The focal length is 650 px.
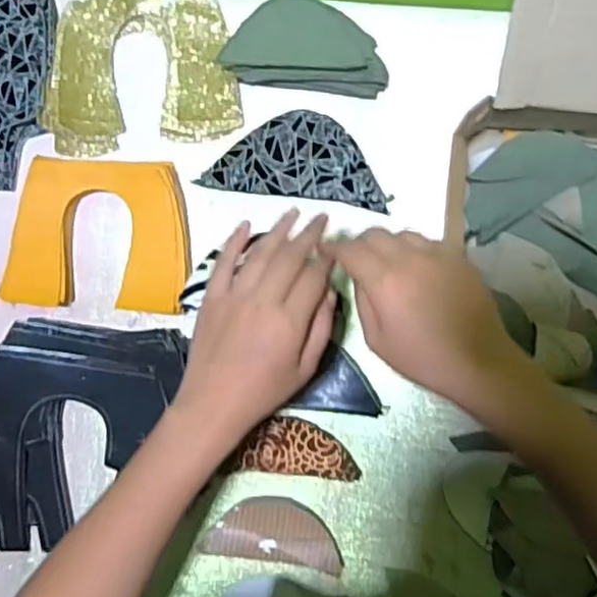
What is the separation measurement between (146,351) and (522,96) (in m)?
0.34

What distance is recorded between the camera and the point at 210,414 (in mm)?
391

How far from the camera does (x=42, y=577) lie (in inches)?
15.12

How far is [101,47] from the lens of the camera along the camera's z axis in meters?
0.59

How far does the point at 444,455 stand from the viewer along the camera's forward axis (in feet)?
1.76

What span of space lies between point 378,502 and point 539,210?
0.27 meters

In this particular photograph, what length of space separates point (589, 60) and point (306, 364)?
10.39 inches

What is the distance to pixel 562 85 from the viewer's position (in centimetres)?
43.8

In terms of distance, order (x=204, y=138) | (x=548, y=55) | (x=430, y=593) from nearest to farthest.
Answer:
(x=548, y=55)
(x=430, y=593)
(x=204, y=138)

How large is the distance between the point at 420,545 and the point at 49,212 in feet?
1.38

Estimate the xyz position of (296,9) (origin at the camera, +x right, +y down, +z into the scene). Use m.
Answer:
(-0.001, -0.231, 0.547)

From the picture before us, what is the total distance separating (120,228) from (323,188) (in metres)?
0.18

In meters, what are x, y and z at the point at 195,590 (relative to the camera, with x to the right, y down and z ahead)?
(-0.088, 0.249, 0.540)

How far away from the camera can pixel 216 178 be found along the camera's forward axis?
55.1 cm

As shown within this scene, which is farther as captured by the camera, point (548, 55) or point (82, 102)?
point (82, 102)

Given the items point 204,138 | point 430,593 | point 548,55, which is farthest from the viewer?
point 204,138

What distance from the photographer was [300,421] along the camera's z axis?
0.54 m

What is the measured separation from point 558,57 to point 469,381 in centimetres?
22.7

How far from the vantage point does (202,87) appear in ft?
1.90

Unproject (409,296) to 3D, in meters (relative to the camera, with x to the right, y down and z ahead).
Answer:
(0.061, 0.000, 0.358)

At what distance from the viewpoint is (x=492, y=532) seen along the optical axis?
0.52 m
